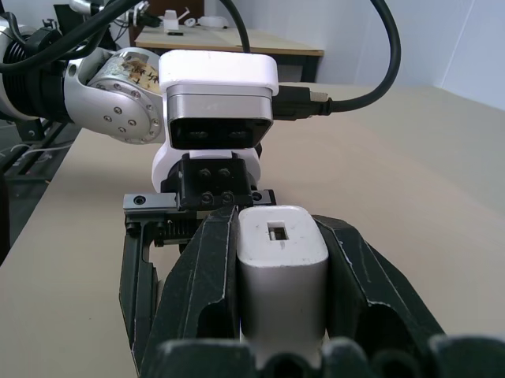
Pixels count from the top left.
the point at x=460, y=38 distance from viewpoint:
726mm
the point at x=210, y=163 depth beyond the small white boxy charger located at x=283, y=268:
96mm
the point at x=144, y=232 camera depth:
149mm
